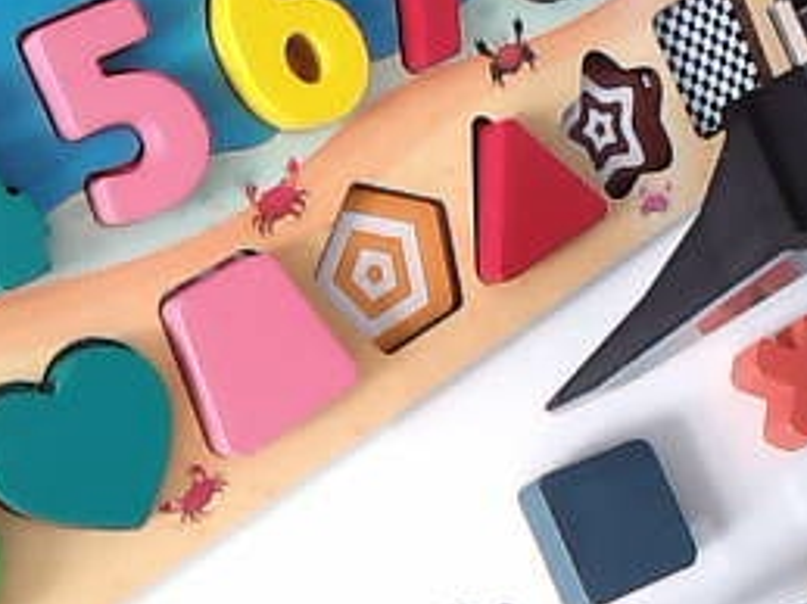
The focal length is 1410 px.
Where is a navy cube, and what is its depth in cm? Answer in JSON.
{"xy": [609, 527], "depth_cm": 31.3}
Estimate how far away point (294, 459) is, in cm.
28.9
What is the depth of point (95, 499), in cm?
26.2
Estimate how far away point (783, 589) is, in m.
0.346
